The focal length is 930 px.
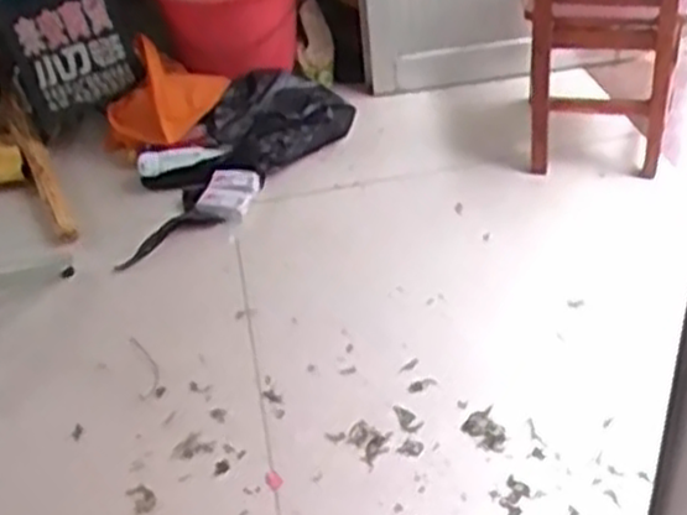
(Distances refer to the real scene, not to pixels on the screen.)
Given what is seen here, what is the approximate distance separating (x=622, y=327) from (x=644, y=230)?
261mm

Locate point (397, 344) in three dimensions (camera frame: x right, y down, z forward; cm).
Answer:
(8.2, 13.2, 140.6)

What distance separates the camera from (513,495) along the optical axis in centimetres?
118.1

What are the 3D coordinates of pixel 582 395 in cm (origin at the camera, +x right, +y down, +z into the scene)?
(33.2, 19.2, 129.7)

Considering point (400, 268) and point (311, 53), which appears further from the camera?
point (311, 53)

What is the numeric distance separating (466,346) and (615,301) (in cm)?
25.5

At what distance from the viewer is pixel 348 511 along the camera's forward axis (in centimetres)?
118.5

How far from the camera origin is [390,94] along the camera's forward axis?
2.084 metres

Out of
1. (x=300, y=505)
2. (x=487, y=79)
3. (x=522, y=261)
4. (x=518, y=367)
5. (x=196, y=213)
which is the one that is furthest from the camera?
(x=487, y=79)

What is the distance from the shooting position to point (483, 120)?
1900 mm

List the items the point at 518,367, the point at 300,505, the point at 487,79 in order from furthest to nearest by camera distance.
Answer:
the point at 487,79
the point at 518,367
the point at 300,505

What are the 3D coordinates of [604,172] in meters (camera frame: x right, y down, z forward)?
(0.500, -0.162, 1.786)

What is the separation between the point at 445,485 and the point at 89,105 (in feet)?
4.335

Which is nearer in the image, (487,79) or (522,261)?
(522,261)

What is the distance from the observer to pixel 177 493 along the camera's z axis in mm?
1223

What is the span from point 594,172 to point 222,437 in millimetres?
911

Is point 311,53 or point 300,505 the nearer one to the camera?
point 300,505

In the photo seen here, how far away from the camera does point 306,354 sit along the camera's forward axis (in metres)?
1.414

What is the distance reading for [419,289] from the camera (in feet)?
4.999

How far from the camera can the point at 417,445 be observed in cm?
126.1

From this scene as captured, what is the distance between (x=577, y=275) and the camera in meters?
1.520

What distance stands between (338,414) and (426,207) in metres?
0.530

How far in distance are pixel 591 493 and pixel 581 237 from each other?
0.554m
